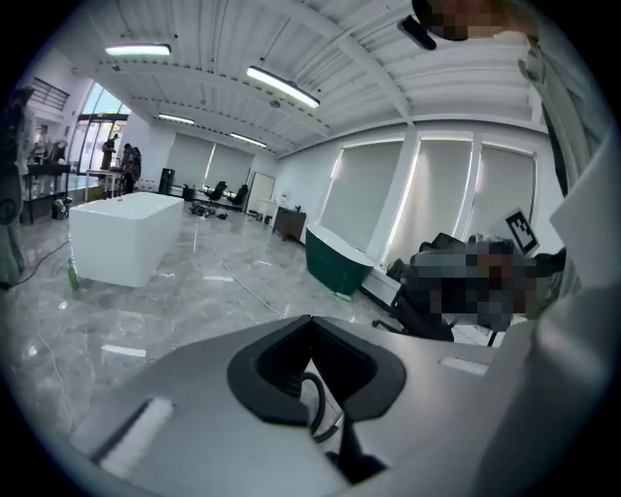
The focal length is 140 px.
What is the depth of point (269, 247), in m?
2.80
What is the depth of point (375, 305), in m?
1.84
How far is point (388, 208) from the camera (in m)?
2.00
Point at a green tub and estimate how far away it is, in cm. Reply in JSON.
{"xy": [341, 256], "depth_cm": 174.3}
